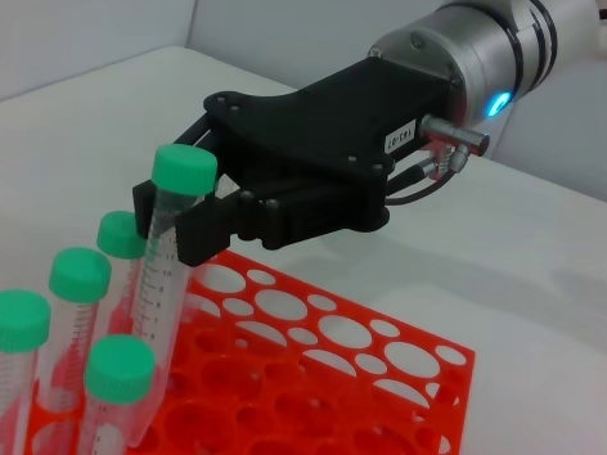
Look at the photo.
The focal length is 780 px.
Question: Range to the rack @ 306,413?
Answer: About 35.0 cm from the camera.

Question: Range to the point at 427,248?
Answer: About 64.7 cm from the camera.

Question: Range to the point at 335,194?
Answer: About 28.2 cm from the camera.

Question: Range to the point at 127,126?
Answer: About 68.6 cm from the camera.

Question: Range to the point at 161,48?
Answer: About 89.8 cm from the camera.

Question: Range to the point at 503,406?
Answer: About 48.8 cm from the camera.

